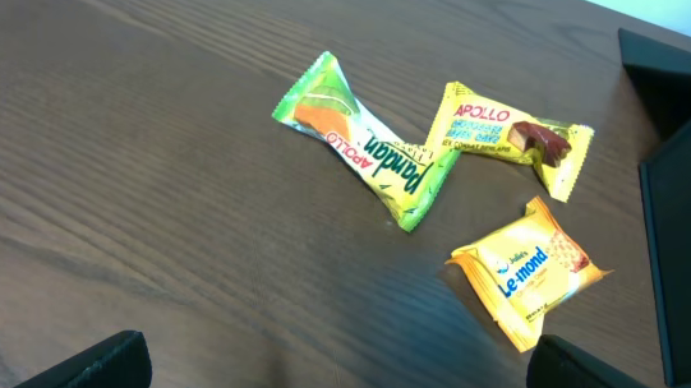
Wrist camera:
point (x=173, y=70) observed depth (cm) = 30.4
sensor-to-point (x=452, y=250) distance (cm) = 24.9
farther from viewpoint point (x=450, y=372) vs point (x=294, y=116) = point (x=294, y=116)
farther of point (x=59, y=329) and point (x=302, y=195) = point (x=302, y=195)
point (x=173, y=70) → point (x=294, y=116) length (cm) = 10.4
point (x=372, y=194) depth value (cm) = 26.4
